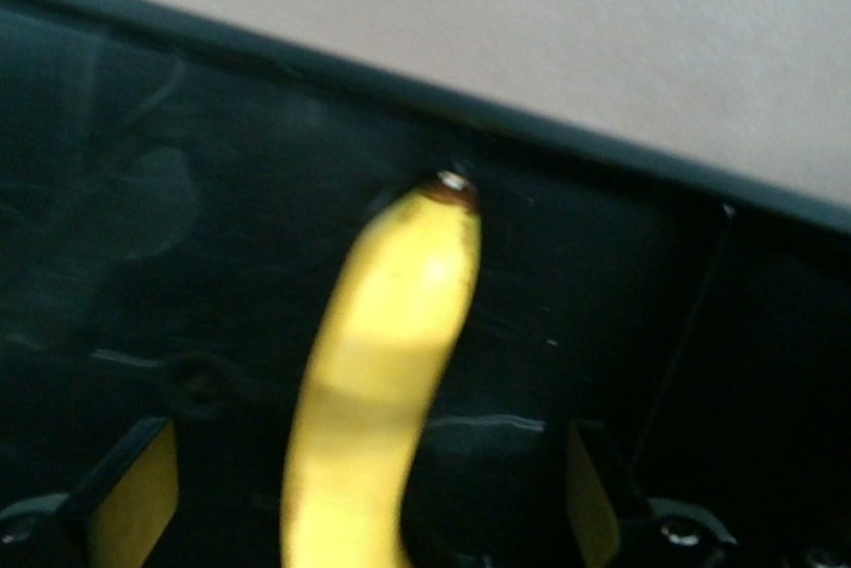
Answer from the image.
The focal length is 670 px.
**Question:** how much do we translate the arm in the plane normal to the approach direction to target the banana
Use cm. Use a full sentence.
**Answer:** Centering the claw on the banana means moving it 0.7cm to the right and 3.8cm up.

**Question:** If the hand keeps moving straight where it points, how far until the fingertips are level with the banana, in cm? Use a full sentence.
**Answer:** Along the gripper's pointing direction, the banana lies ahead of the fingertips by 1.3cm.

